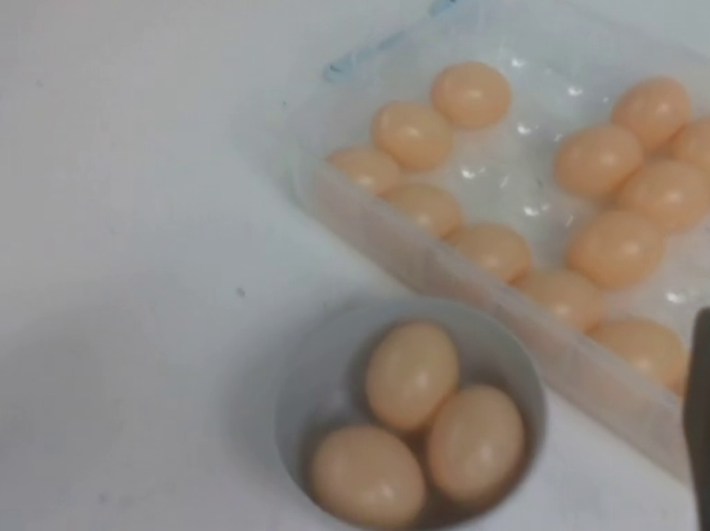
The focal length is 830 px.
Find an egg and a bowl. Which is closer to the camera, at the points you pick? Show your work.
Egg: pixel (367, 479), depth: about 35.3 cm
Bowl: pixel (321, 400), depth: about 39.8 cm
Depths: 35.3 < 39.8
Answer: egg
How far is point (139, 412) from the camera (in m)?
0.423
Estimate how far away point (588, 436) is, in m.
0.411
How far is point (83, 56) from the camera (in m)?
0.642
